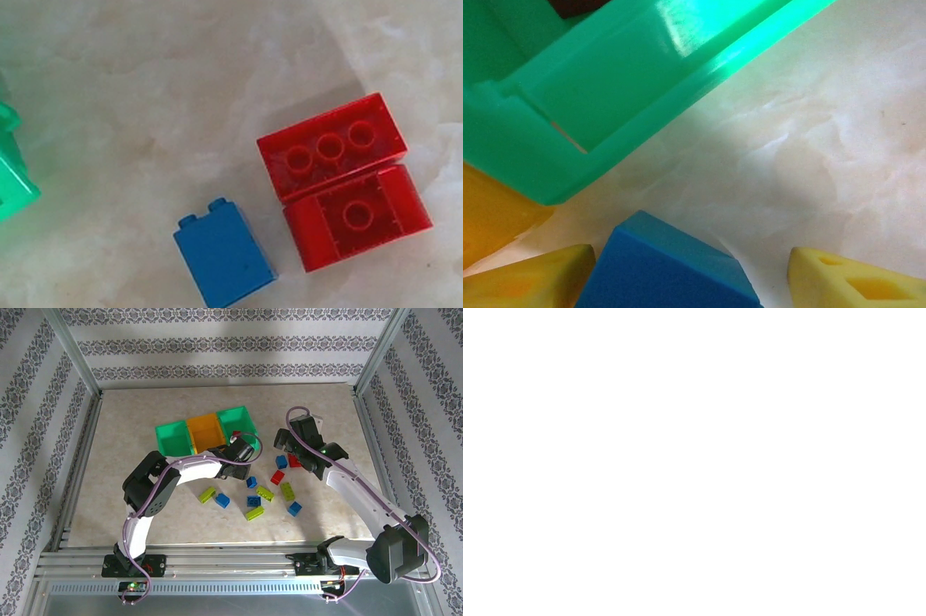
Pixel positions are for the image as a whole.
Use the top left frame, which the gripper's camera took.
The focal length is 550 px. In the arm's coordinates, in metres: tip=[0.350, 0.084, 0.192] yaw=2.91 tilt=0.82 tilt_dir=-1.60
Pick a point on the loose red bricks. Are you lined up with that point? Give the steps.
Loose red bricks: pixel (334, 154)
Where the gripper would land if lowered straight down: (294, 296)
Offset right in the picture: about 0.024 m
Offset up in the picture: about 0.064 m
Picture right, in the arm's axes = (cos(yaw), sin(yaw)) = (cos(2.91), sin(2.91)) = (-0.973, 0.230)
Picture up, in the arm's axes = (-sin(yaw), cos(yaw)) = (-0.230, -0.973)
Move = offset right * picture right + offset up * picture up = 0.024 * (-0.973, 0.230) + 0.064 * (-0.230, -0.973) = (-0.038, -0.057) m
New position = tip + move = (0.350, 0.084) + (-0.038, -0.057) = (0.312, 0.027) m
Length of the move = sqrt((-0.038)^2 + (-0.057)^2) = 0.069 m
Lined up (within 0.02 m)? 0.069 >= 0.02, so no
